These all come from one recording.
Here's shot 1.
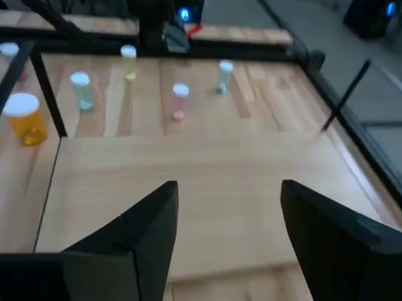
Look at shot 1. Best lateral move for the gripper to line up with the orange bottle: left.
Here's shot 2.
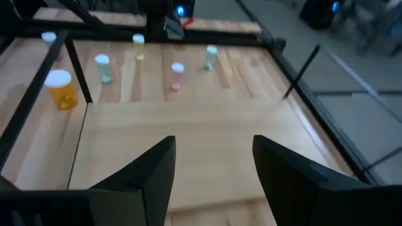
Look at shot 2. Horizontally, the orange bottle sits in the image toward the left.
